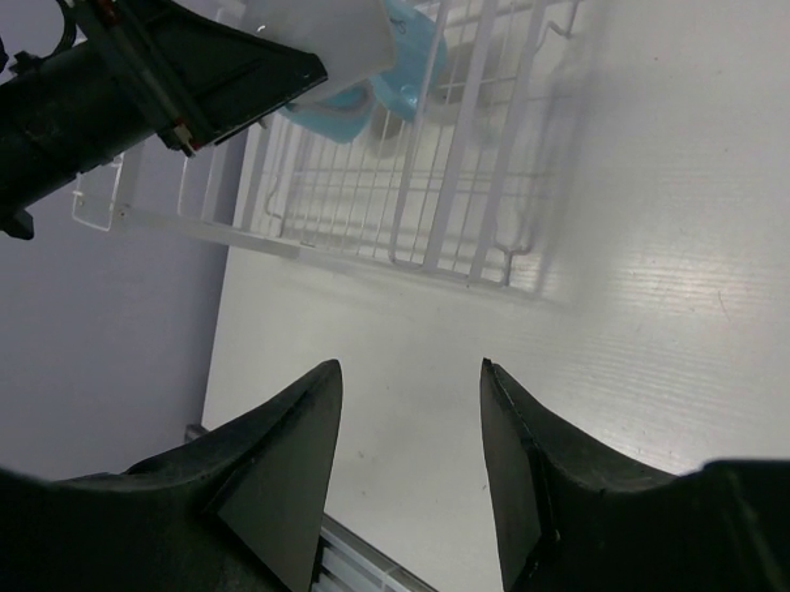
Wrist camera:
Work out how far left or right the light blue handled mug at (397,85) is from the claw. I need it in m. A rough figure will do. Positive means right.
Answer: -0.02
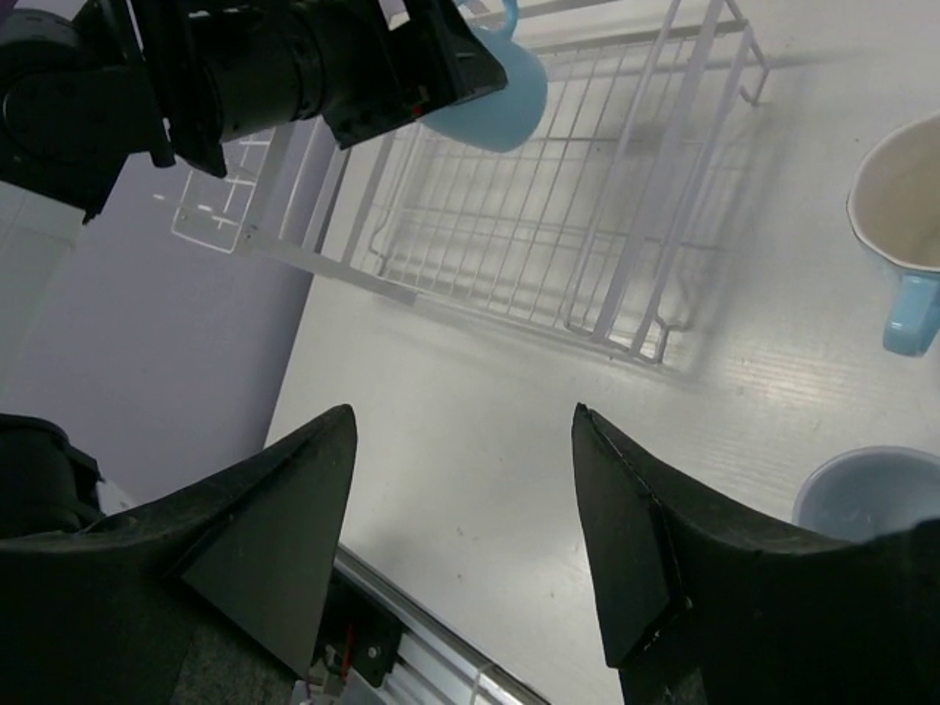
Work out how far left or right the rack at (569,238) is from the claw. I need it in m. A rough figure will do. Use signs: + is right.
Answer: +0.09
